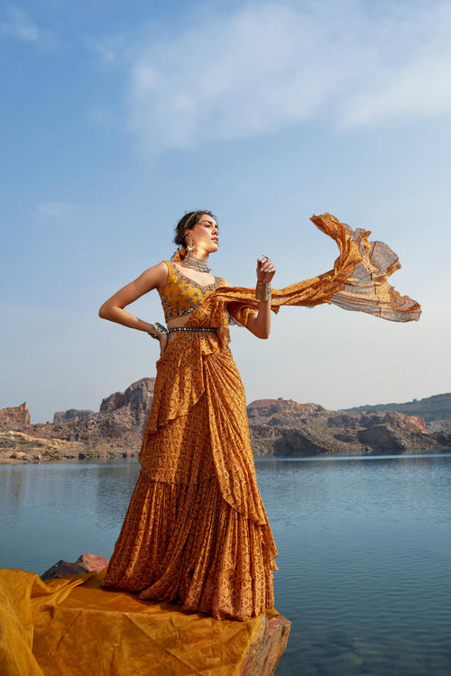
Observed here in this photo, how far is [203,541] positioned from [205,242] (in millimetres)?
2047

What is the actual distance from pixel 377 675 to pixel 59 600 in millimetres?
2612

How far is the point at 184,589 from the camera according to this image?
104 inches

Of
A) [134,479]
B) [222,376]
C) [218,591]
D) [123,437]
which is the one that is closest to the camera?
[218,591]

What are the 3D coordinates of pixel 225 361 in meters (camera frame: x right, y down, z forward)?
(0.00, 0.16, 3.15)

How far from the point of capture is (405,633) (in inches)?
175

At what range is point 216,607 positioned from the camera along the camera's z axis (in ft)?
7.99

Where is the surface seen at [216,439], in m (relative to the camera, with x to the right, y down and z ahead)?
(-0.06, 0.63, 2.86)

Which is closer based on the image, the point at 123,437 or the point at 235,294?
the point at 235,294

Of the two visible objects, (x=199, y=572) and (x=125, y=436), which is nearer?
(x=199, y=572)

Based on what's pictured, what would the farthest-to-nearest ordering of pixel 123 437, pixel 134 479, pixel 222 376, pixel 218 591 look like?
pixel 123 437 → pixel 134 479 → pixel 222 376 → pixel 218 591

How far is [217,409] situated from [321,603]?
3.73 meters

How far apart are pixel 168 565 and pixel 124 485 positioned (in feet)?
62.6

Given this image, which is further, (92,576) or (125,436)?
(125,436)

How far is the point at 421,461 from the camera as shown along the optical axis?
30.0m

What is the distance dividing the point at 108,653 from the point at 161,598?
45 cm

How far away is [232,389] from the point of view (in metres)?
3.07

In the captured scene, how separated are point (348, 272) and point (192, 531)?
213 cm

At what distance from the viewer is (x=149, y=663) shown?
7.33 ft

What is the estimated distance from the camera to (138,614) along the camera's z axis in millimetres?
2346

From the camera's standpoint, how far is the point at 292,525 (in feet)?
35.6

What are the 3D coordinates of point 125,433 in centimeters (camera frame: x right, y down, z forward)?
(-1185, 1142, 5506)

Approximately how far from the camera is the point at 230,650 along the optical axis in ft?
7.46
